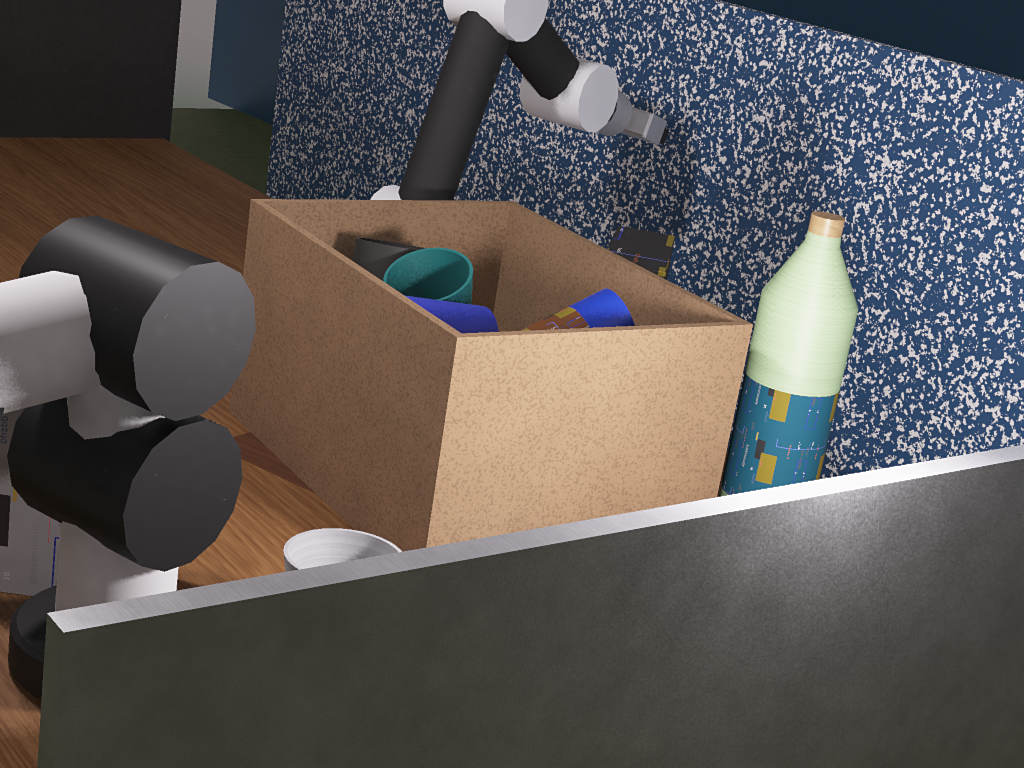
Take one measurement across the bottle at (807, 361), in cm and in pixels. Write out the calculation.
Real span: about 8.6 cm
Opposite edges: (750, 349), (844, 369)
Span in pixels = sqrt((844 - 750)^2 + (369 - 349)^2) = 96 px
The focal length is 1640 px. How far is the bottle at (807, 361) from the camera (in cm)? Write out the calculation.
Distance = focal length * real span / span in pixels = 1640 * 8.6 / 96 = 146.9 cm
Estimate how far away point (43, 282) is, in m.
1.027
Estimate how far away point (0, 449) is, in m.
1.195
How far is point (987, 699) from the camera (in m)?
1.292
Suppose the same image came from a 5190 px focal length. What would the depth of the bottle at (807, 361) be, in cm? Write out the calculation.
Distance = focal length * real span / span in pixels = 5190 * 8.6 / 96 = 464.9 cm
